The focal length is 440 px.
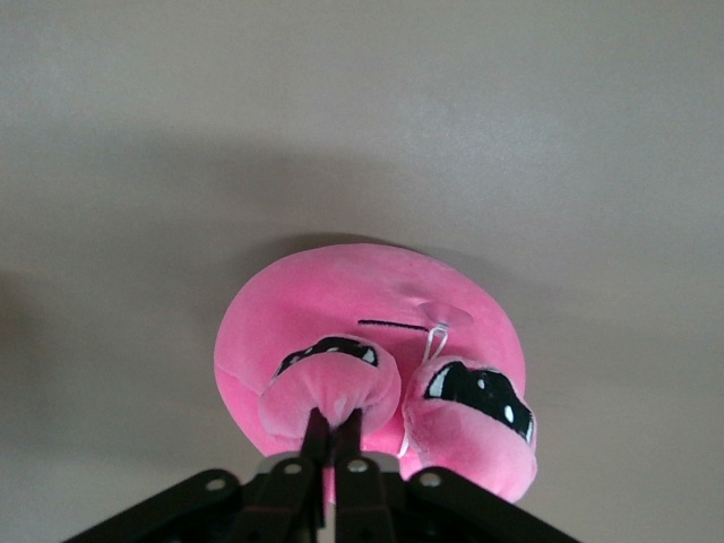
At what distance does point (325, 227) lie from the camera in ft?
1.039

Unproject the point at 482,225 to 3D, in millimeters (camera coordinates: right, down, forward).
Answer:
(84, -34, 314)

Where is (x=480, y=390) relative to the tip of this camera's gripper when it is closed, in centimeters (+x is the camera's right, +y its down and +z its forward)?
(5.8, -1.2, 1.3)

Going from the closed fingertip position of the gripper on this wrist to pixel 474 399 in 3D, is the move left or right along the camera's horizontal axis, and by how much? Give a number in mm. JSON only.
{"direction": "right", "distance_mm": 55}

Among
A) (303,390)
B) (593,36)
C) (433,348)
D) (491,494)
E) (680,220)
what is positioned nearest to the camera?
(491,494)

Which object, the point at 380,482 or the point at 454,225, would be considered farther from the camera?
the point at 454,225

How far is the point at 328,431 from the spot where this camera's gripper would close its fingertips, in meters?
0.019

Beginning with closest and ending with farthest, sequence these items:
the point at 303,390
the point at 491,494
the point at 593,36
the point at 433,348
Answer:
the point at 491,494, the point at 303,390, the point at 433,348, the point at 593,36

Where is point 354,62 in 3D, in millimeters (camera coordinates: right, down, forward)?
(-7, -139, 287)

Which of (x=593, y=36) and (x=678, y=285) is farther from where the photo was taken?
(x=678, y=285)

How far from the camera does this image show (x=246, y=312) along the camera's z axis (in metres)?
0.255

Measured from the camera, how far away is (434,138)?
29.9cm

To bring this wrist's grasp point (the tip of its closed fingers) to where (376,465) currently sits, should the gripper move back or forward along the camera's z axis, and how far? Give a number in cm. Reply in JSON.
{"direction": "back", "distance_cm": 4.6}

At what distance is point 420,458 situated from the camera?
0.174 meters

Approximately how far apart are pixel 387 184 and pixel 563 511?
320 millimetres

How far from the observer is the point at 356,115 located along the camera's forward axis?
29.6cm

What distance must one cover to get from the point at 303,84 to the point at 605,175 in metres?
0.217

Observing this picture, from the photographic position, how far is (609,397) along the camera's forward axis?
0.348 metres

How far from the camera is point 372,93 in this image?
0.292 m

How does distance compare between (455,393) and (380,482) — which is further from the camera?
(455,393)

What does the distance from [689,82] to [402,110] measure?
0.624 ft

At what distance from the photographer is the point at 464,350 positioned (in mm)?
223

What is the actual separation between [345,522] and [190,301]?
278 mm

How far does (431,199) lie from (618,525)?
0.332 meters

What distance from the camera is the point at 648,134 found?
0.969 feet

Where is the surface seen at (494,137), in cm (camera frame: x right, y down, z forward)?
(8.9, -9.3, 29.8)
